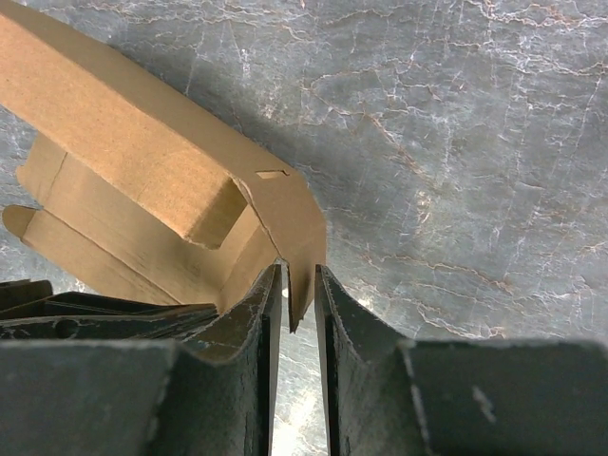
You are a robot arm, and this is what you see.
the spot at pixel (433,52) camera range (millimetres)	167
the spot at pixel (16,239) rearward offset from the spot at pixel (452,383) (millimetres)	213
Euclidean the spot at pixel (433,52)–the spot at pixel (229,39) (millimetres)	99
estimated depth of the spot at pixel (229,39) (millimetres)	185
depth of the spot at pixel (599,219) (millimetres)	168
